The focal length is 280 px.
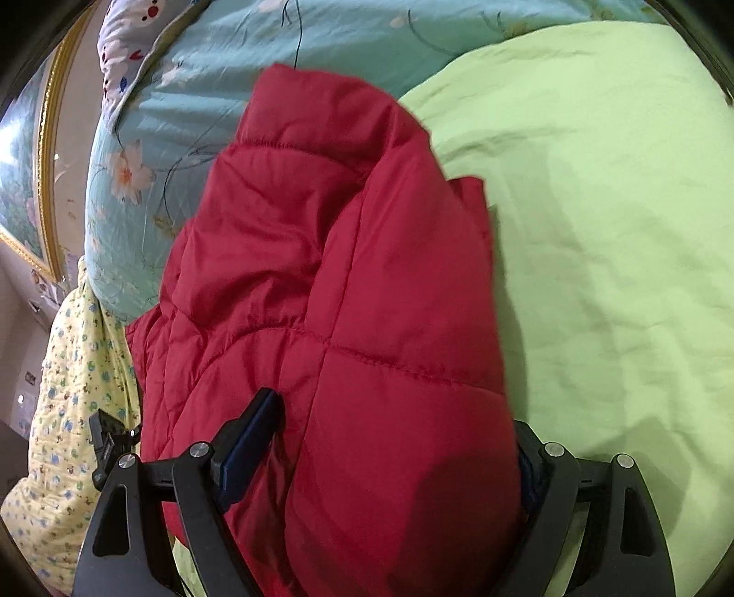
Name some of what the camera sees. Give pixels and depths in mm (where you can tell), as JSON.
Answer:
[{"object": "pale green sheet", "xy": [609, 238]}, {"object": "yellow patterned blanket", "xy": [69, 413]}, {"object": "teal floral quilt", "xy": [183, 115], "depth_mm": 210}]

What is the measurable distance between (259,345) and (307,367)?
2.9 cm

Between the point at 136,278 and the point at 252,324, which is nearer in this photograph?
the point at 252,324

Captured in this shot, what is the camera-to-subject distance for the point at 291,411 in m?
0.102

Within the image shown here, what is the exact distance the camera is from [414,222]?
9.4 centimetres

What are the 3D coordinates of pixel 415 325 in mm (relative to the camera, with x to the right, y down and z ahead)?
(14, 3, 86)

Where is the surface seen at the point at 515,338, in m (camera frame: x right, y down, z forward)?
(0.061, 0.010, 0.109)

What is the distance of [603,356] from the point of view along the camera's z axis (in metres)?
0.078

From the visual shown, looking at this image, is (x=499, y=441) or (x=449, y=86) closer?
(x=499, y=441)

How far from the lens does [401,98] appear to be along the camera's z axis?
0.682 ft

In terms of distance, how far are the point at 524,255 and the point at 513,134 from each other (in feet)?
0.292

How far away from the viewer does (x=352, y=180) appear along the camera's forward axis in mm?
119

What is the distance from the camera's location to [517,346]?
107mm

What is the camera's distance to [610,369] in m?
0.074

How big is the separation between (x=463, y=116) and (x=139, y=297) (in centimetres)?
69.6

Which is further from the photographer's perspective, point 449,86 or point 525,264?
point 449,86

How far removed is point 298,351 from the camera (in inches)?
4.31

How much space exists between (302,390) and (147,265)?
0.503 meters
